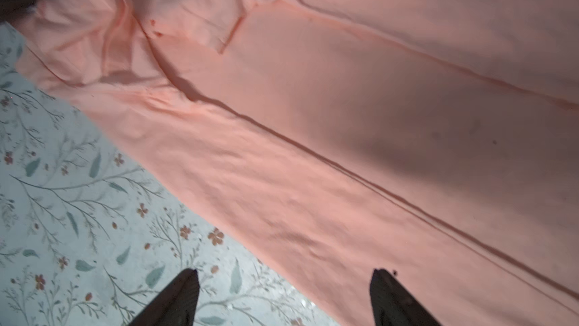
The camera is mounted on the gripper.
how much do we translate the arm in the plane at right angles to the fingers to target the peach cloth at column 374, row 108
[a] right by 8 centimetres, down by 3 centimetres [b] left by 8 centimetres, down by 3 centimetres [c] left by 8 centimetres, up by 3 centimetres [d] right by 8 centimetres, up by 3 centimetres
[d]
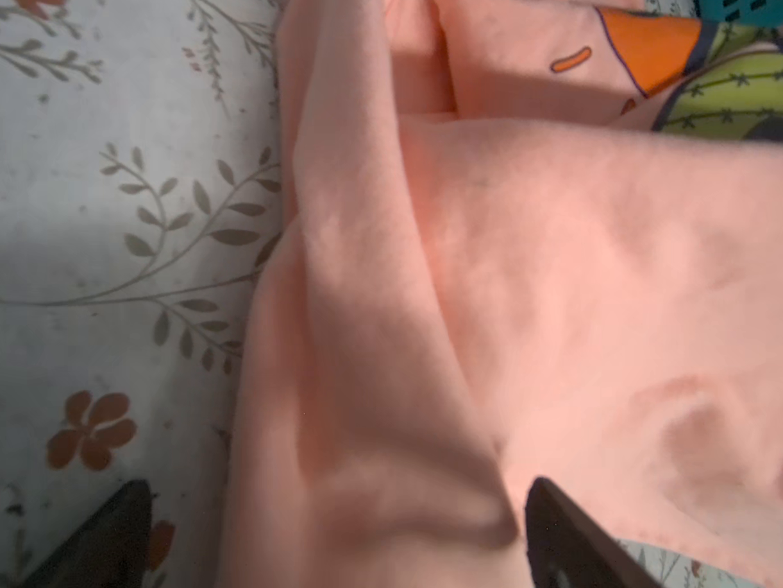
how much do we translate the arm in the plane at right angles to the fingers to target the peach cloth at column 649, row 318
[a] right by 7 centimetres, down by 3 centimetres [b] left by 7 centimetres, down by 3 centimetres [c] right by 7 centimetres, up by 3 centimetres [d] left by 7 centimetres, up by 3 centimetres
[c]
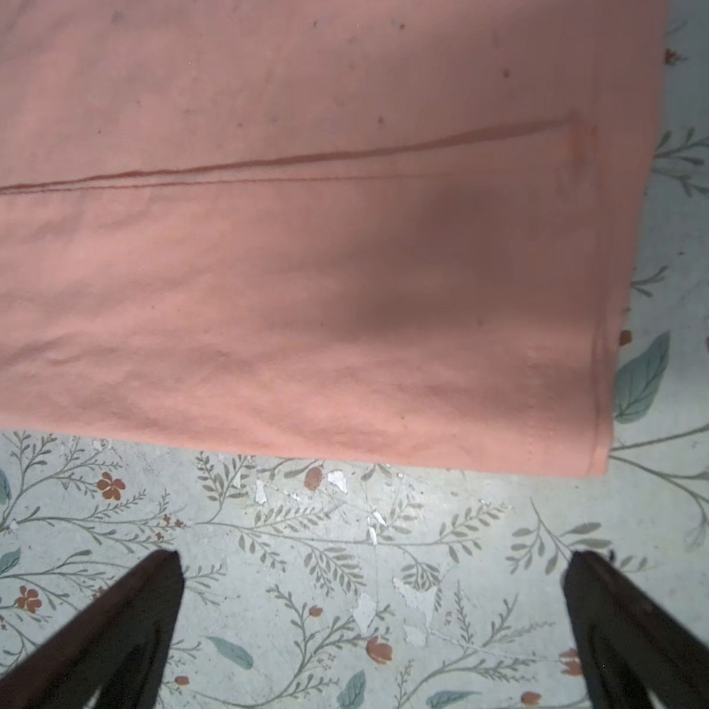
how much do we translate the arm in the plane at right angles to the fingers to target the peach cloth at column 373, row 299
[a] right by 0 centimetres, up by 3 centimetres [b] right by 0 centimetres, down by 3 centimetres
[a]
